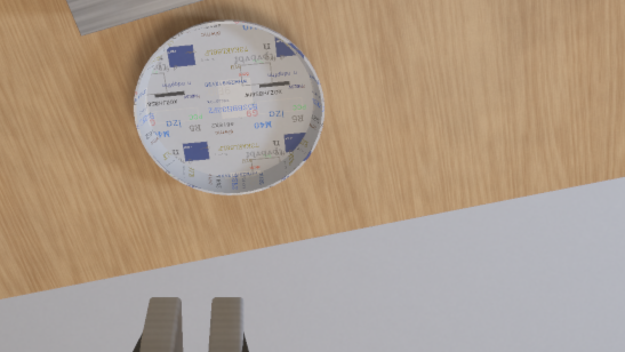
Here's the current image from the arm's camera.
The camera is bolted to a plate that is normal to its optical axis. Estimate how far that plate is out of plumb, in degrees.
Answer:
About 60°
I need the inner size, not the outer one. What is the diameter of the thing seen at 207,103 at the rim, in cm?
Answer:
About 9.2 cm
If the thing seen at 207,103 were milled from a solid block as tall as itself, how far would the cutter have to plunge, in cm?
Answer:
About 1.1 cm
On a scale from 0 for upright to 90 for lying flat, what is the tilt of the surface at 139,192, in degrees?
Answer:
About 90°
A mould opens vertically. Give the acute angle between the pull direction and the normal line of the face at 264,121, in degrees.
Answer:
About 0°
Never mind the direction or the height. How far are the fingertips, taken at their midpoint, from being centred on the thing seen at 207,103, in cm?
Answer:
About 3.9 cm
